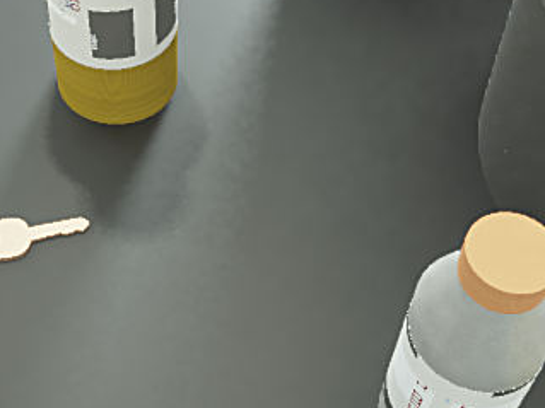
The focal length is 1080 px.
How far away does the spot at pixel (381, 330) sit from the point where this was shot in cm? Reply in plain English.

Estimated at 46.5 cm.

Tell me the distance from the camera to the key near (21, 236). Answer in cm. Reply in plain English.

Maybe 47.6 cm.

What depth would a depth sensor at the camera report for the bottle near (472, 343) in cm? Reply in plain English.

Somewhere near 35.6 cm.

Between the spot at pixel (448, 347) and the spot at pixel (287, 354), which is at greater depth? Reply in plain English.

The spot at pixel (287, 354) is deeper.

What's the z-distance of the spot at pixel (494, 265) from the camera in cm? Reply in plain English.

Roughly 34.0 cm from the viewpoint.

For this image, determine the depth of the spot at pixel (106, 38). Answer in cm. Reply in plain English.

I'd estimate 46.9 cm.

